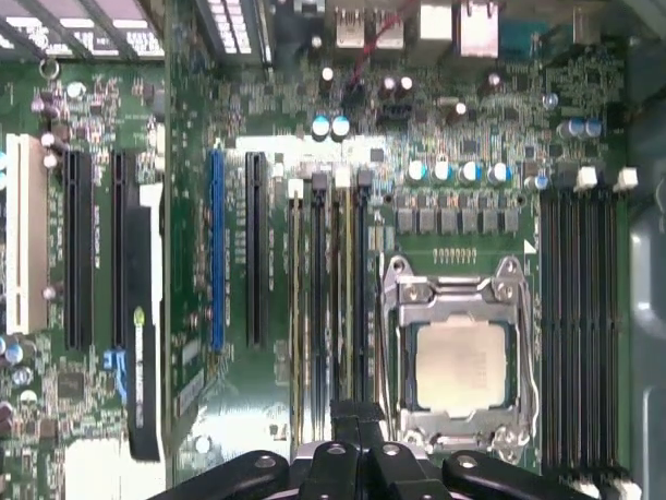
The silver processor at (461, 364) — depth?
[A] 204 mm
[B] 340 mm
[C] 567 mm
[A]
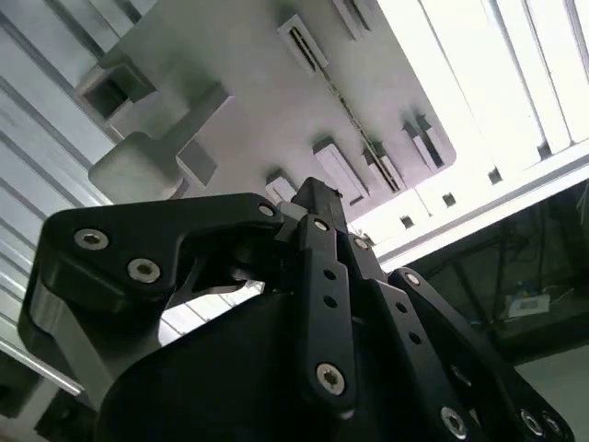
The point at (315, 195) — depth?
[A] 153 mm
[B] 74 mm
[A]
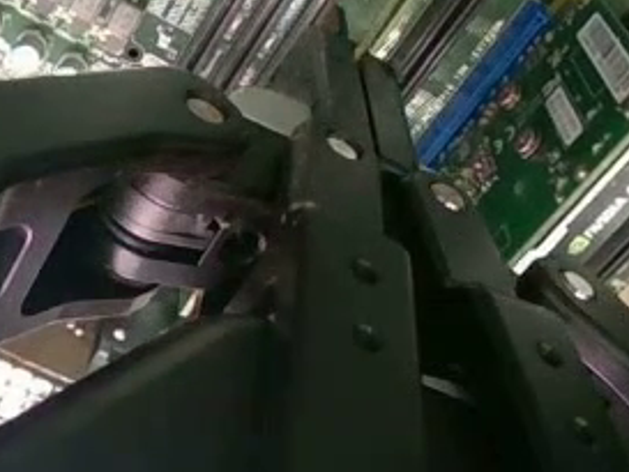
The spot at pixel (406, 189) — depth?
[A] 138 mm
[B] 69 mm
[C] 275 mm
[A]
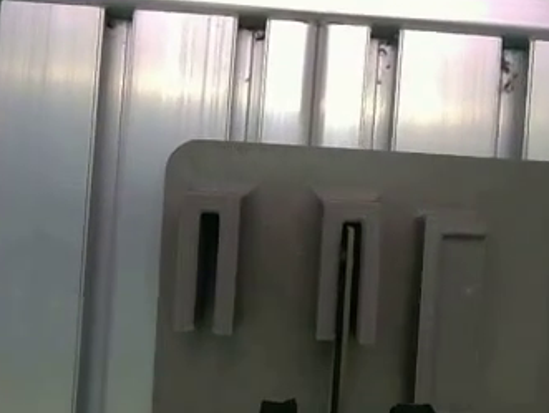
The plate holder at (330, 264) — depth?
[A] 327 mm
[B] 171 mm
[B]
